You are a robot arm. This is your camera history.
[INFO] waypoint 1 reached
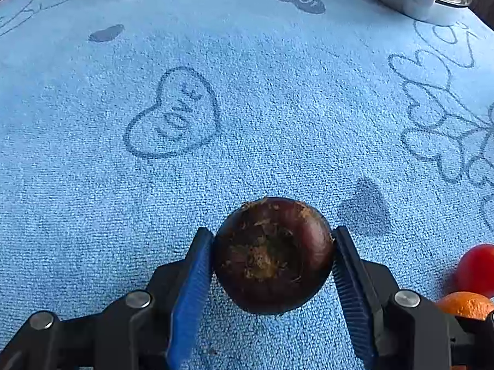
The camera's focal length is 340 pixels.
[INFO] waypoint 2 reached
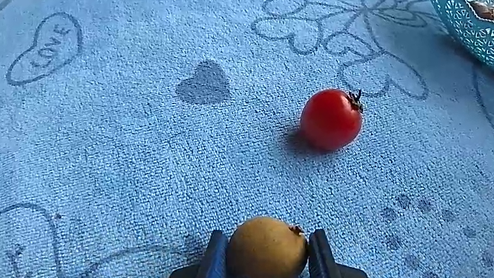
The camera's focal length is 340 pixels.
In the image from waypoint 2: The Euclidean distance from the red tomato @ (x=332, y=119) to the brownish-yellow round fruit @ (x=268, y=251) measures 3 in.
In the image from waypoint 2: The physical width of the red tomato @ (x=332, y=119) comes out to 1 in.
